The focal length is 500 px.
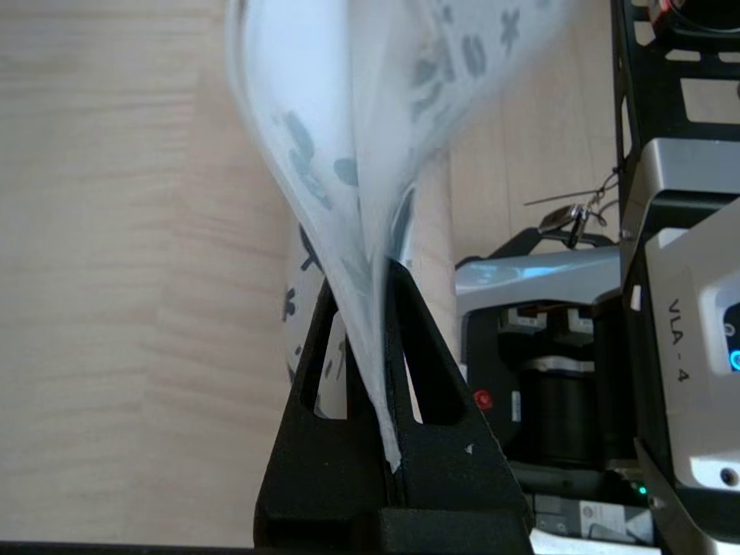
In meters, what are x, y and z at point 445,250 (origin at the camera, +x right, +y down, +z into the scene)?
(0.034, -0.013, 0.238)

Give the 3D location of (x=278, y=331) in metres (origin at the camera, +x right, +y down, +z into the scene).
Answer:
(-0.038, 0.023, 0.204)

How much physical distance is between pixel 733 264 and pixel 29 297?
405 millimetres

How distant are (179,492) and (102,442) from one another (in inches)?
1.41

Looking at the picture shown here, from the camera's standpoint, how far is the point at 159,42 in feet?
0.828

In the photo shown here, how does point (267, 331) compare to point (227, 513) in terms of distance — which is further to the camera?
point (267, 331)

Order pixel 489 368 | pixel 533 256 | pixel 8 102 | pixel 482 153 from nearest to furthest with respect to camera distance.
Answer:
1. pixel 8 102
2. pixel 489 368
3. pixel 533 256
4. pixel 482 153

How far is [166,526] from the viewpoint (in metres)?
0.173

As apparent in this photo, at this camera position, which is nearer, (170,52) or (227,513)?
(227,513)

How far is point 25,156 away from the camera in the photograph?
0.221 metres

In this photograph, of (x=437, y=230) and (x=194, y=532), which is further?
(x=437, y=230)

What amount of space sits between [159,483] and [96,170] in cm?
14.3

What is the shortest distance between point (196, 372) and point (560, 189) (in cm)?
115.0

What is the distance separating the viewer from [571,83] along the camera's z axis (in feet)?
4.319

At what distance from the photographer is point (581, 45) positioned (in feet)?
4.480

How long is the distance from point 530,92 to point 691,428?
1.093 meters

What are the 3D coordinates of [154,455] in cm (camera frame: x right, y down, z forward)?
(-8.1, 6.7, 18.1)

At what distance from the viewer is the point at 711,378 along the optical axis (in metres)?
0.353

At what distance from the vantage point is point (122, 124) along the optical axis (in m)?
0.232

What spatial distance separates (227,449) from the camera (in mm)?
185

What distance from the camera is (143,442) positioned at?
0.182 m

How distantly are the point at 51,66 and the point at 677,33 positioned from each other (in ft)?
1.723

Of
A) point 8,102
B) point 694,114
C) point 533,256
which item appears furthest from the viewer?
point 533,256
